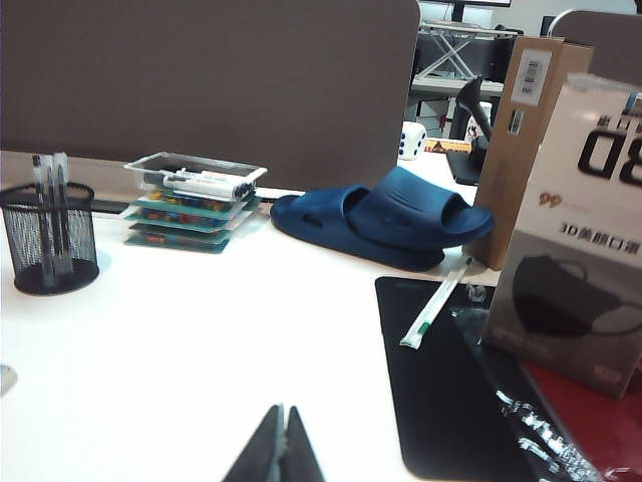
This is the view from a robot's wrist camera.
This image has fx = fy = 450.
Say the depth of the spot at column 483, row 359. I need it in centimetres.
It's about 43.0 cm away.
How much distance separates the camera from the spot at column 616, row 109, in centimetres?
34.3 cm, roughly.
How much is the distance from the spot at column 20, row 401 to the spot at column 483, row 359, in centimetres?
Around 38.7 cm, point to point.
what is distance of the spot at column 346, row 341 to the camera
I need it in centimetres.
Approximately 44.5 cm.
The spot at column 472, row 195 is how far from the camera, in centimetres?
It's roughly 93.8 cm from the lens.
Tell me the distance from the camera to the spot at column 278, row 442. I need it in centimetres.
It's 8.8 cm away.
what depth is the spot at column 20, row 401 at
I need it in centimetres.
About 34.3 cm.
